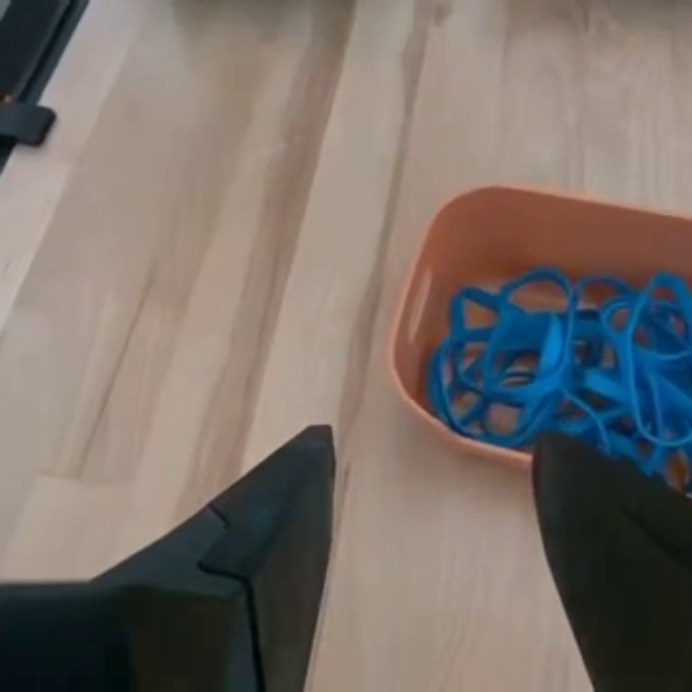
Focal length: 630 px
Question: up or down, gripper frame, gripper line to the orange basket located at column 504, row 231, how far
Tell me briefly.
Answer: Looks like 0.9 cm up.

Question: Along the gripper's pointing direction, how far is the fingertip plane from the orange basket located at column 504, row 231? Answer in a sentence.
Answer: That'd be 16.9 cm.

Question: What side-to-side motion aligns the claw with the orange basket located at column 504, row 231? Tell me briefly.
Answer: 4.3 cm to the right or so.

